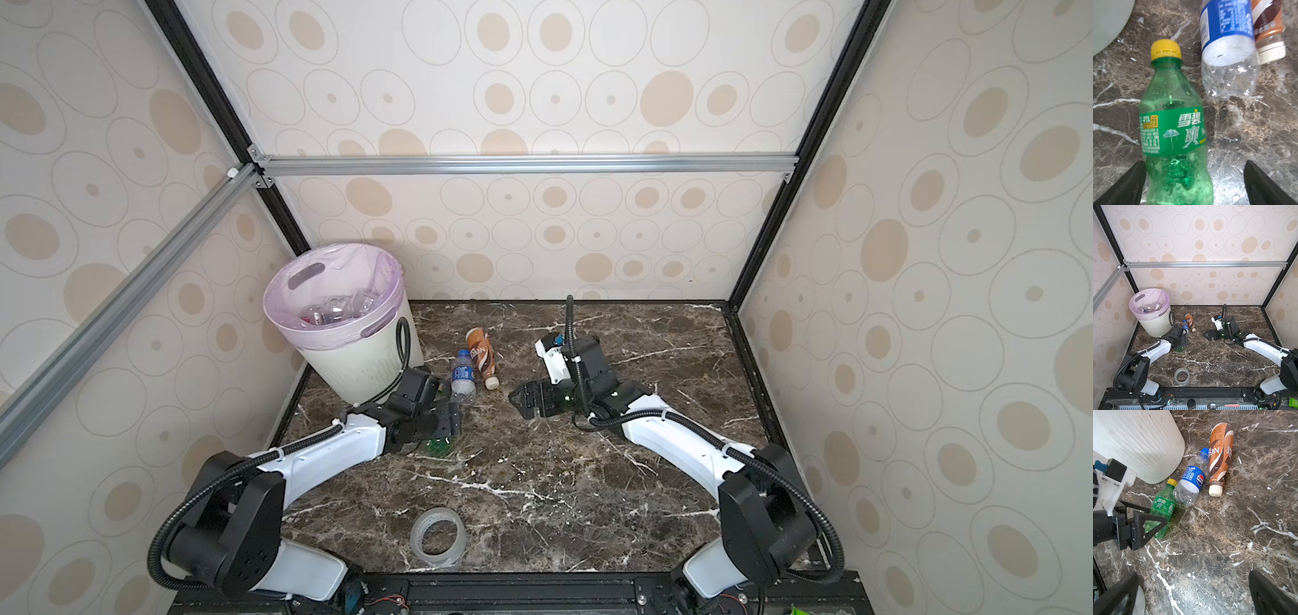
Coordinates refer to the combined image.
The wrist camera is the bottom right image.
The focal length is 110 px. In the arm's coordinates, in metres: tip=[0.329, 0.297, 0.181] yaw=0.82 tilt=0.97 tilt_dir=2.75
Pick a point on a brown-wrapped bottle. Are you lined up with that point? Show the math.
Brown-wrapped bottle: pixel (1220, 454)
Going straight down, the gripper lands at: (1230, 570)
Gap right in the picture: about 0.019 m (measured parallel to the ground, though from here the point appears left of the landing spot)
Gap up in the picture: about 0.229 m
Picture right, in the arm's axes = (cos(yaw), sin(yaw)) = (cos(0.82), sin(0.82)) = (0.682, 0.731)
Picture up, in the arm's axes = (-sin(yaw), cos(yaw)) = (-0.731, 0.682)
Move = gap right * picture right + gap up * picture up = 0.019 * (0.682, 0.731) + 0.229 * (-0.731, 0.682) = (-0.154, 0.170) m
Goal = tip + move = (0.329, 0.297) + (-0.154, 0.170) = (0.175, 0.467) m
Length of the move = sqrt((-0.154)^2 + 0.170^2) = 0.229 m
Lined up (within 0.02 m)? 0.229 >= 0.02, so no
